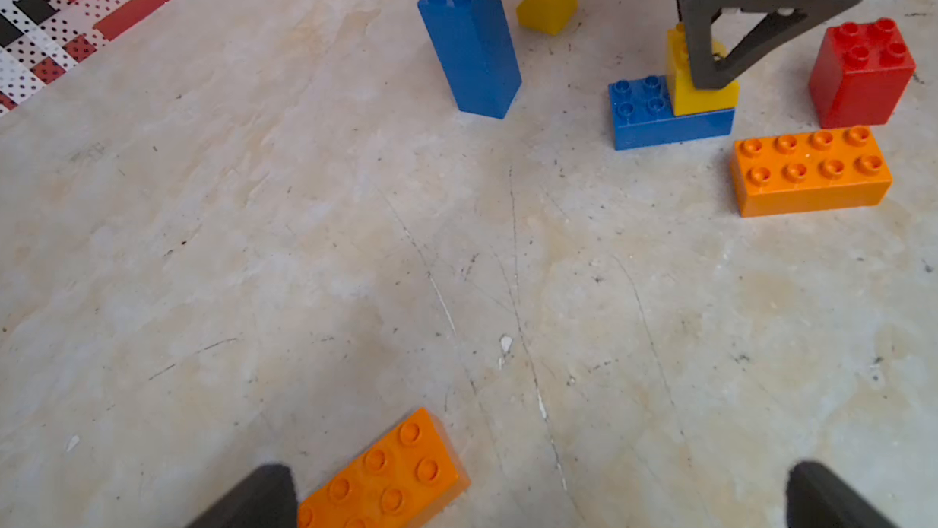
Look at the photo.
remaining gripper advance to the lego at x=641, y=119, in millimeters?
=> About 198 mm
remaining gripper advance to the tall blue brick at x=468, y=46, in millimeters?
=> About 220 mm
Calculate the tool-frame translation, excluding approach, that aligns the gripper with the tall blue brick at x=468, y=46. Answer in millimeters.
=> Left: 36 mm, then up: 32 mm
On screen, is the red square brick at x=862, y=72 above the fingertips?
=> Yes
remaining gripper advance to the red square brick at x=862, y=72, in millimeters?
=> About 179 mm
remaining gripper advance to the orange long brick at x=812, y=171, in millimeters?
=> About 155 mm
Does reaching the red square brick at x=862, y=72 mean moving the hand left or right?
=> Right
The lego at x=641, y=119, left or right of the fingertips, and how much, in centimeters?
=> Right: 5.7 cm
